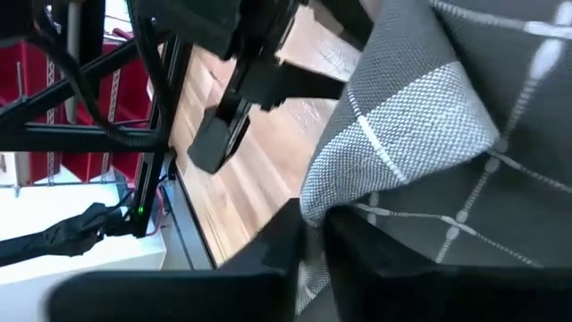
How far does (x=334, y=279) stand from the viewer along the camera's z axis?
8.9 centimetres

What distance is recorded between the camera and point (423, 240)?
167mm

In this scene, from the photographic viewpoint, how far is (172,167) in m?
0.528

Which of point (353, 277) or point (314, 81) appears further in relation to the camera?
point (314, 81)

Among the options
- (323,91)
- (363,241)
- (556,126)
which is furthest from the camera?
(323,91)

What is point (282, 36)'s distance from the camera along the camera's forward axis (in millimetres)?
155

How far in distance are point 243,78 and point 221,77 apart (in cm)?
24.5

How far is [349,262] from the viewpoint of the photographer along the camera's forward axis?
7.4 centimetres

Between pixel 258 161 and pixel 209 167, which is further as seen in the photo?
pixel 258 161

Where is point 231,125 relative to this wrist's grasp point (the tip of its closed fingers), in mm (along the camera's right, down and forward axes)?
(-42, -40, 59)

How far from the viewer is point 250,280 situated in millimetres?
34

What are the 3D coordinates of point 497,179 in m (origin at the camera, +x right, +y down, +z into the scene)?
(0.102, 0.008, 0.139)

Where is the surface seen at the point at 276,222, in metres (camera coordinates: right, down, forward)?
(-0.003, 0.017, 0.081)

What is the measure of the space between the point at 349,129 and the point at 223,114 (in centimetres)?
10.0

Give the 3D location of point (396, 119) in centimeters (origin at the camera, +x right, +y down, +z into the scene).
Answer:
(3.2, -1.3, 8.5)

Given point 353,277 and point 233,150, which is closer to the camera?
point 353,277

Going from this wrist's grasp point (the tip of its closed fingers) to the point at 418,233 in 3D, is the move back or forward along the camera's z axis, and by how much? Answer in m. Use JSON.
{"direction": "forward", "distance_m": 0.058}

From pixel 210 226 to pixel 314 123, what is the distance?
0.245m

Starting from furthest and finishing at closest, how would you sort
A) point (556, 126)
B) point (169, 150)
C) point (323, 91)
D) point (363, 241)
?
1. point (169, 150)
2. point (323, 91)
3. point (556, 126)
4. point (363, 241)

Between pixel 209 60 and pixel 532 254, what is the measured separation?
402mm

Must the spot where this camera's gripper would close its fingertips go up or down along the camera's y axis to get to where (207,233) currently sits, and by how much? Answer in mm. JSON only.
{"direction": "down", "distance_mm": 85}

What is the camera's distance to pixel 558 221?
12.6 centimetres

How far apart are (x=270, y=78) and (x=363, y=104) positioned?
0.081 m

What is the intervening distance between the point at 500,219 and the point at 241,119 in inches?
5.78

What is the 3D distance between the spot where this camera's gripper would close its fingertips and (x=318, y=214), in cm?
1.7

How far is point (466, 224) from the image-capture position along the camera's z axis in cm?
15.2

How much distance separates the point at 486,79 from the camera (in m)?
0.132
